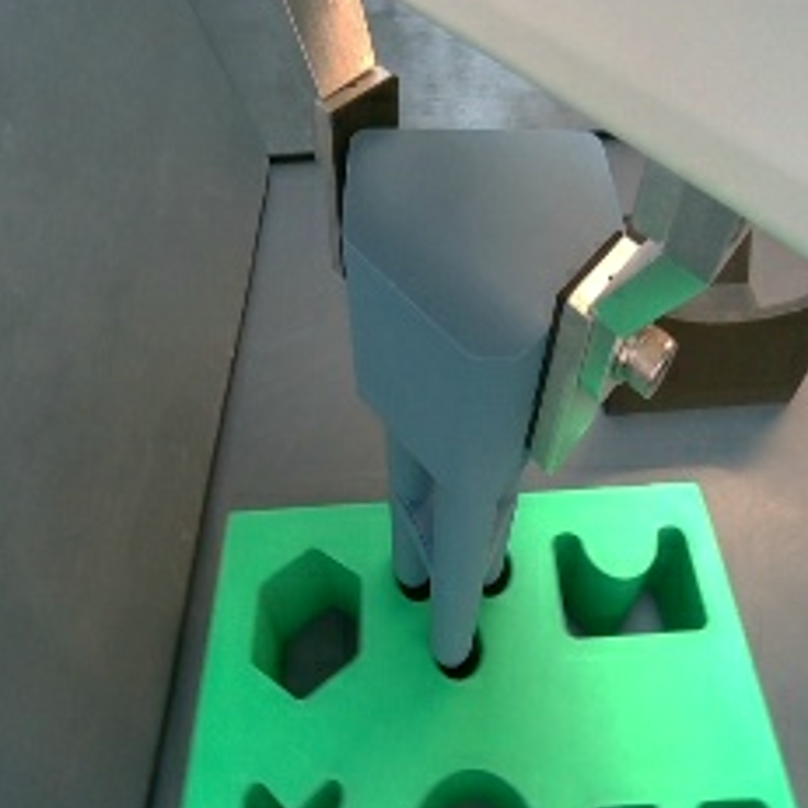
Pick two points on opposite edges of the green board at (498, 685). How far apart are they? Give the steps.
Actual size ~ 23.1 cm
Opposite edges: (204, 685), (757, 685)
Size in the image = 757 - 204 = 553 px
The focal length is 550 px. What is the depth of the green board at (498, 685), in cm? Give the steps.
Depth = focal length * actual size / size in the image = 550 * 23.1 / 553 = 23.0 cm
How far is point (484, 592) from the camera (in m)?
0.261
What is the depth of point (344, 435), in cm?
35.5
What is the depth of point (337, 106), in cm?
14.1
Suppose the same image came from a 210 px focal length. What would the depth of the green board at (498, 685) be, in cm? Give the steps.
Depth = focal length * actual size / size in the image = 210 * 23.1 / 553 = 8.8 cm
